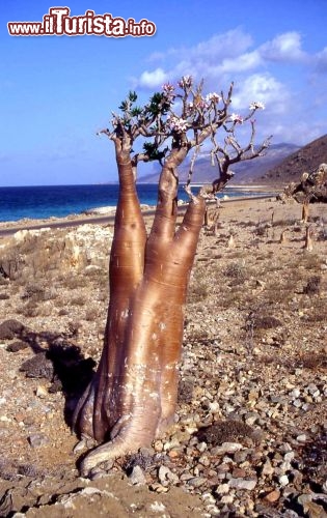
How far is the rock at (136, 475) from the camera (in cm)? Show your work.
Edges: (137, 465), (137, 485)
Real size ≈ 19.9 cm
Apparent size = 485 − 465 = 20 px
Focal length ≈ 580 px
Distance = focal length × real size ÷ apparent size = 580 × 19.9 ÷ 20 = 577.1 cm
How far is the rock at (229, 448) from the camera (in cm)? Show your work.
Edges: (213, 449), (242, 447)
Real size ≈ 32.4 cm
Apparent size = √((242 − 213)² + (449 − 447)²) = 29 px
Distance = focal length × real size ÷ apparent size = 580 × 32.4 ÷ 29 = 648.0 cm
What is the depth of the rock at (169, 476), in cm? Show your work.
Edges: (164, 465), (164, 486)
Real size ≈ 21.0 cm
Apparent size = 486 − 465 = 21 px
Distance = focal length × real size ÷ apparent size = 580 × 21.0 ÷ 21 = 580.0 cm
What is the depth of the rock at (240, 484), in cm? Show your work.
Edges: (228, 482), (255, 485)
Real size ≈ 27.2 cm
Apparent size = √((255 − 228)² + (485 − 482)²) = 27 px
Distance = focal length × real size ÷ apparent size = 580 × 27.2 ÷ 27 = 584.3 cm
